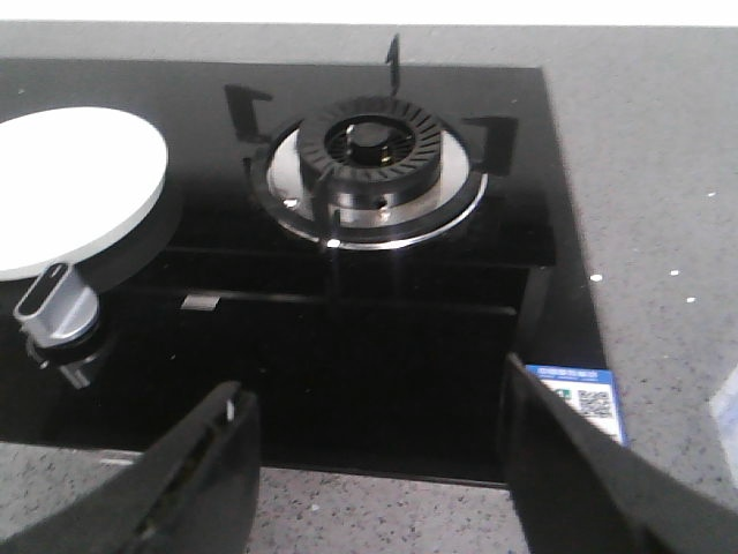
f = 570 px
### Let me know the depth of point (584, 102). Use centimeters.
50.1cm

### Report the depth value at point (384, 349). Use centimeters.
32.7cm

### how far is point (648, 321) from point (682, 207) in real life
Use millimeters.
114mm

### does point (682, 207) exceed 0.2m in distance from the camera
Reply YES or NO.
YES

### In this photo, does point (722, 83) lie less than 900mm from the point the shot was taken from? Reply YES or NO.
YES

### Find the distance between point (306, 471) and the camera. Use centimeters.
28.6cm

